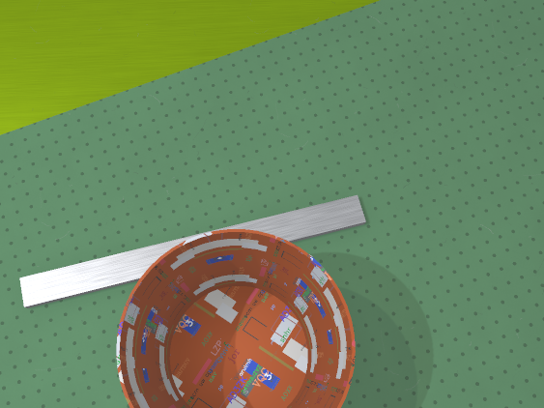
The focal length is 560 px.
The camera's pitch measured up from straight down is 18 deg.
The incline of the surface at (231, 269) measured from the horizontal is 83 deg.
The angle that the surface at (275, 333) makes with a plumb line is 90 deg.
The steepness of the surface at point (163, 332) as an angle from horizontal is 83 deg.
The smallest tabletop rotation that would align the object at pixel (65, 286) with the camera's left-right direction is 15 deg.
